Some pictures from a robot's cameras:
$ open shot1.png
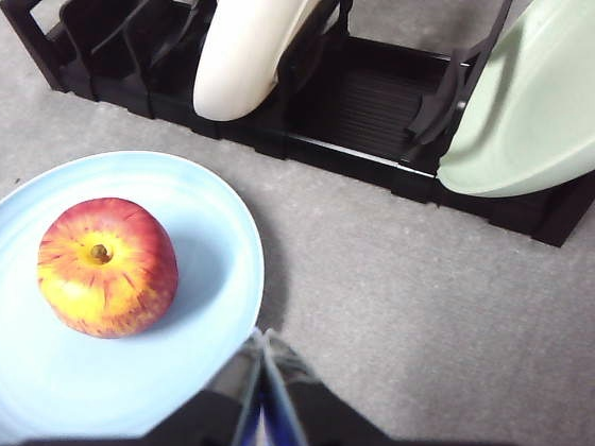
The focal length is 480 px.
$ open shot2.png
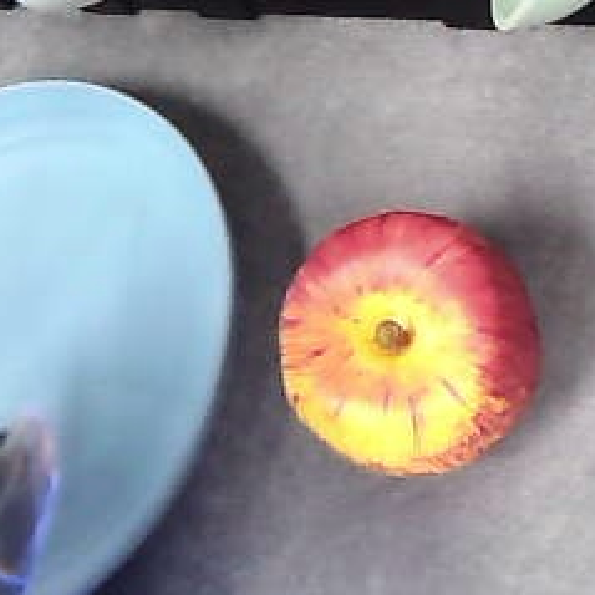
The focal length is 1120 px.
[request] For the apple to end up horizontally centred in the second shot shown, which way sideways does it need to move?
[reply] Left
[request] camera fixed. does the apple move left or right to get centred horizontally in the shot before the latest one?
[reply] Right
